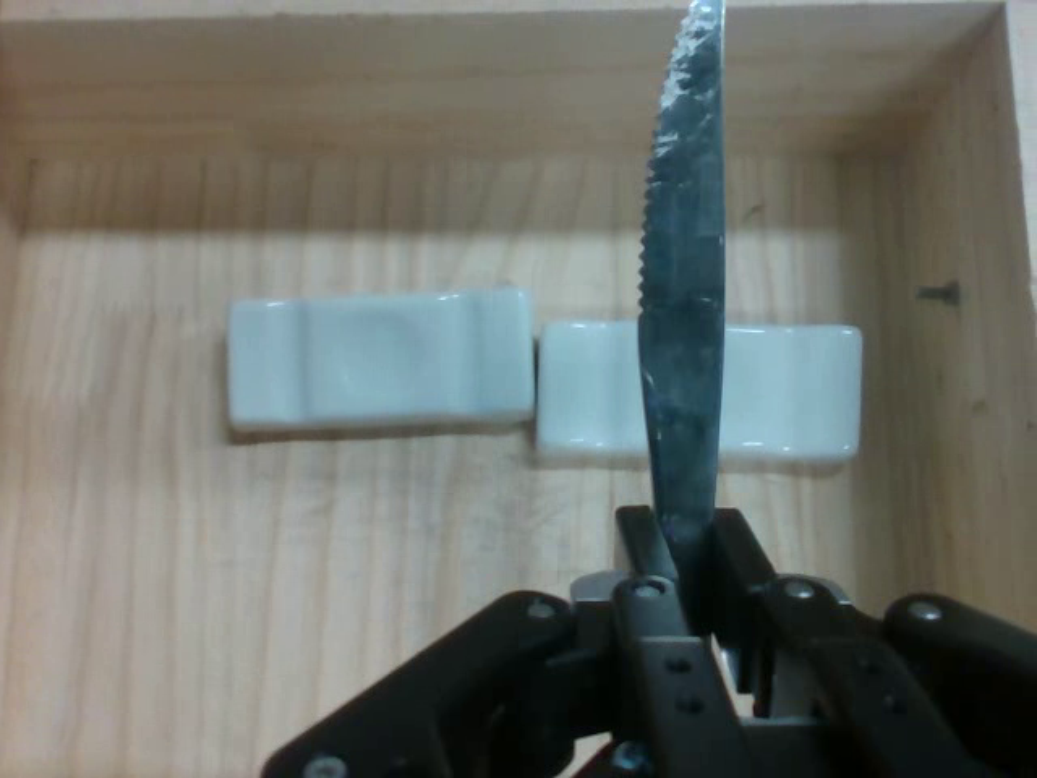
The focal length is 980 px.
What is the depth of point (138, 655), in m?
0.336
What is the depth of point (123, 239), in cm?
37.0
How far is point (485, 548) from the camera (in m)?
0.338
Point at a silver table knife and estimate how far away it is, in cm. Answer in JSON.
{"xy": [682, 324], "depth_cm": 17.1}
